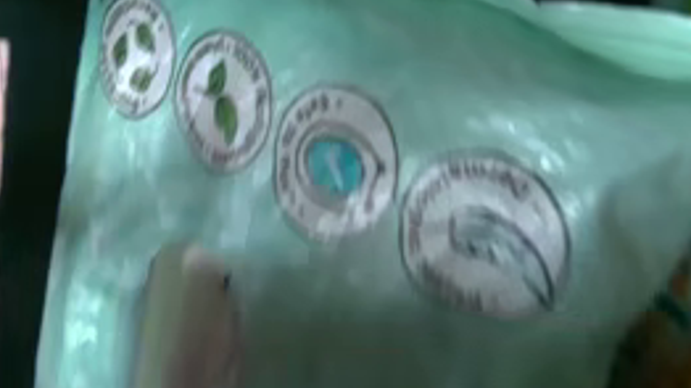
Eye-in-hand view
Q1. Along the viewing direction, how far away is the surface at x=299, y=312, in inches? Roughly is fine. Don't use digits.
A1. Three inches

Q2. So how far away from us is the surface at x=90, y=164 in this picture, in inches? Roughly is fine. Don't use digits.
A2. Four inches

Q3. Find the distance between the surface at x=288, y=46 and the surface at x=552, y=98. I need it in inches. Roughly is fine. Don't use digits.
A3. One inch

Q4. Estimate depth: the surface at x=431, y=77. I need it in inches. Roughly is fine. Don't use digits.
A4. Three inches

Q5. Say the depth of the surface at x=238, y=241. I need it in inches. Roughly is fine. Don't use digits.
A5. Three inches

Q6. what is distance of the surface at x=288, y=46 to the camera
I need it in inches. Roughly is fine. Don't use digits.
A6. Three inches

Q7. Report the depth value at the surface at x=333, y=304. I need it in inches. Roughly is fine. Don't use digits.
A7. Three inches

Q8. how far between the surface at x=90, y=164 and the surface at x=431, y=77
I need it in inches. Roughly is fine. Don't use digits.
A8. Two inches

